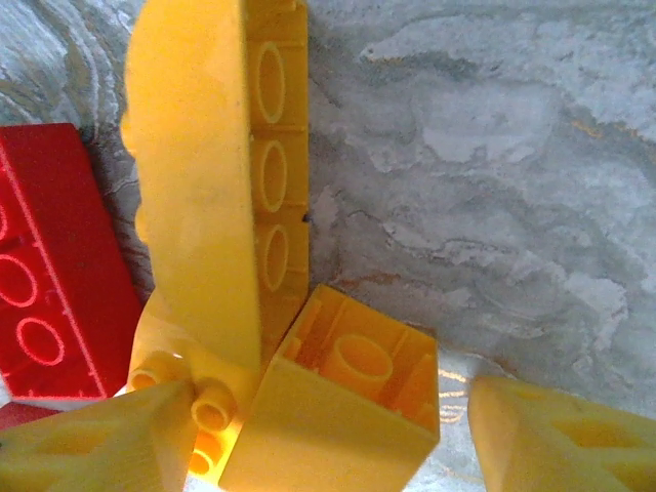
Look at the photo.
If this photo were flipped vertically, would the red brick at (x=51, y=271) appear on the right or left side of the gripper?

Left

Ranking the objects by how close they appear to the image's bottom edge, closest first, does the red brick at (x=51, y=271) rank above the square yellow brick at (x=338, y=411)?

No

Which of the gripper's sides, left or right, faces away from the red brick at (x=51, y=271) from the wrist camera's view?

Right

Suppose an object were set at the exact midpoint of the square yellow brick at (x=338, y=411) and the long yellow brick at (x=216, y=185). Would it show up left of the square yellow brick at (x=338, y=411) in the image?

Yes

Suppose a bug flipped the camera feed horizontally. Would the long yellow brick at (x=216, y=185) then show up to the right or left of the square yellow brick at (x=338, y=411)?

Right

